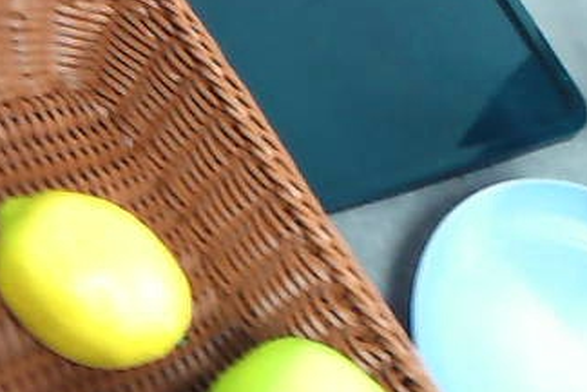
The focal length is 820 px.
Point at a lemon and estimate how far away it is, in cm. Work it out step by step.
Pixel: (93, 278)
Opposite edges: (7, 198), (166, 357)
Span in the image = sqrt((166 - 7)^2 + (357 - 198)^2) = 225 px
Actual span ≈ 8.3 cm
Depth = focal length * actual span / span in the image = 820 * 8.3 / 225 = 30.2 cm
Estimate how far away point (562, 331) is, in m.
0.453
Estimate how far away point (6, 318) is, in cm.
32.6
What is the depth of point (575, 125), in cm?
53.0
